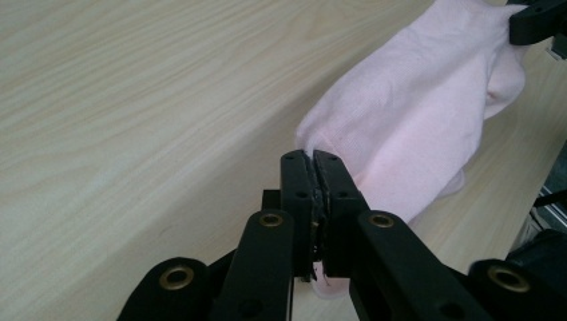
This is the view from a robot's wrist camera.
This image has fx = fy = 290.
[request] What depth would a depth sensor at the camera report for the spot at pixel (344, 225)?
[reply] 3.2 inches
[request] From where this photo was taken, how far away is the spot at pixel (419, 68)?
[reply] 5.0 inches
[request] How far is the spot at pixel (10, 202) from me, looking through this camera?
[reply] 6.3 inches
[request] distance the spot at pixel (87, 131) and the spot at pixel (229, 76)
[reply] 4.1 inches
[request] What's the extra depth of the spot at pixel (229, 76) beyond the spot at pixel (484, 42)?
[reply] 3.1 inches
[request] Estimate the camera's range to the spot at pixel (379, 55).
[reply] 5.2 inches
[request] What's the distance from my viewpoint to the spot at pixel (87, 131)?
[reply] 7.3 inches
